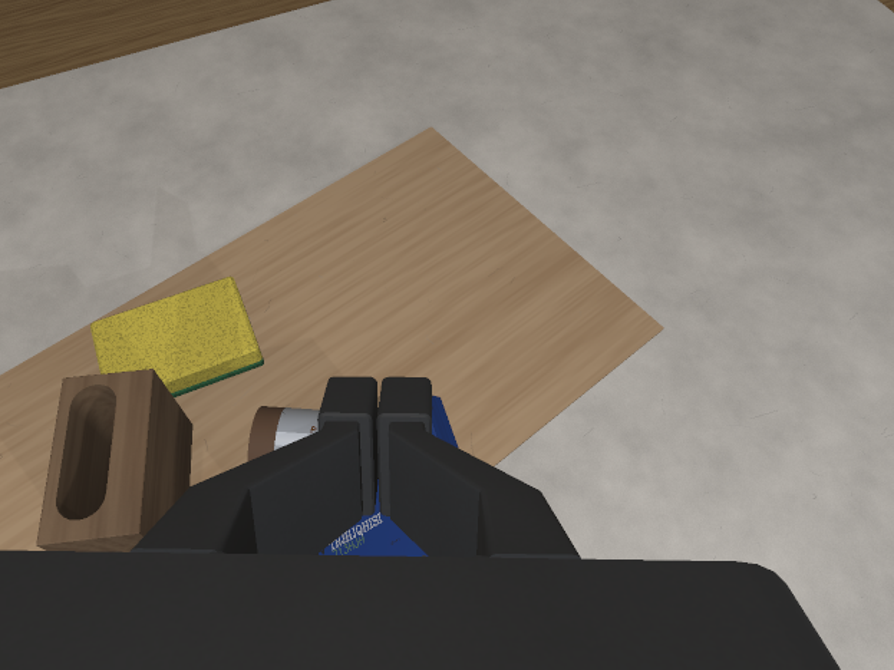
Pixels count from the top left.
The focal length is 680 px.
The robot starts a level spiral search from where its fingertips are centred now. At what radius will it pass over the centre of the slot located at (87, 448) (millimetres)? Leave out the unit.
175
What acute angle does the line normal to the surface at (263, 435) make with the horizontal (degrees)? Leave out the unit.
84
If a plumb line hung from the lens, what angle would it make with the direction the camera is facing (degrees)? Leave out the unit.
30
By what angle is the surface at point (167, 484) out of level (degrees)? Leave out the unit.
90
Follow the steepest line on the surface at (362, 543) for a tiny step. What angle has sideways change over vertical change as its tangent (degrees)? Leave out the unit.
50
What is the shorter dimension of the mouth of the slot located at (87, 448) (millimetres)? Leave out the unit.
24
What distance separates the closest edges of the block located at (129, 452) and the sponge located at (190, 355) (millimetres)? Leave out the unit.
11
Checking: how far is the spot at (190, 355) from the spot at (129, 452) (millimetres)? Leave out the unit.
103
